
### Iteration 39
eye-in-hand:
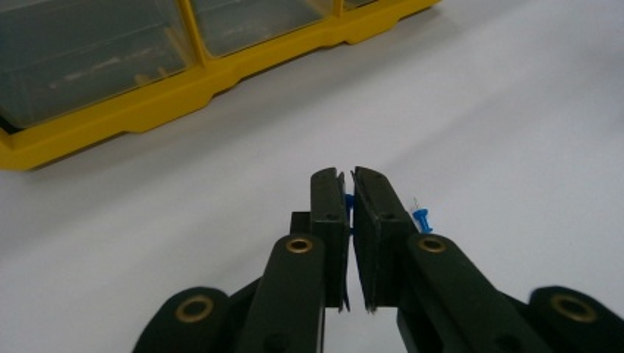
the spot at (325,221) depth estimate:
79 mm
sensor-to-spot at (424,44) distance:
289 mm
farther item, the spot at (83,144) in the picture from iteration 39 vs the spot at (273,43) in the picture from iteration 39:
The spot at (273,43) in the picture from iteration 39

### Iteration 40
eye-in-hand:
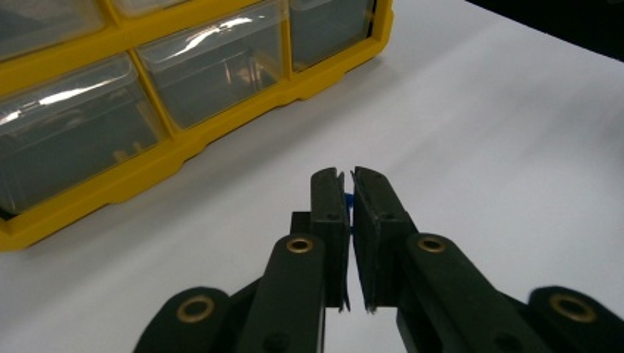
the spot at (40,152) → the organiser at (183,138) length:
90 mm
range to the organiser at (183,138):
258 mm
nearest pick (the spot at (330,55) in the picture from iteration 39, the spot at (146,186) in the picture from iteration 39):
The spot at (146,186) in the picture from iteration 39
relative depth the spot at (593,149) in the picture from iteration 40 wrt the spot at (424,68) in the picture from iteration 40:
-74 mm

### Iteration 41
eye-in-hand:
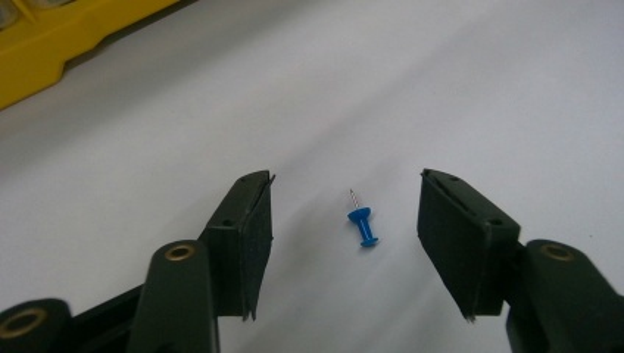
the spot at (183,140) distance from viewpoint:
144 mm
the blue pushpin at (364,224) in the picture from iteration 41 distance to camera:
119 mm
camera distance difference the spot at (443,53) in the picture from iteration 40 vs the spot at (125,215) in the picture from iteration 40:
137 mm
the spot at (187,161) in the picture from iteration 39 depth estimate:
207 mm
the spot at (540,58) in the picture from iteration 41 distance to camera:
164 mm
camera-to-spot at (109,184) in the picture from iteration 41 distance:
134 mm
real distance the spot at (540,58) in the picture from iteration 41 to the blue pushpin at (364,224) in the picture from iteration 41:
135 mm
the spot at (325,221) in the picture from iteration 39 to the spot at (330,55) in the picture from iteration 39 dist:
229 mm
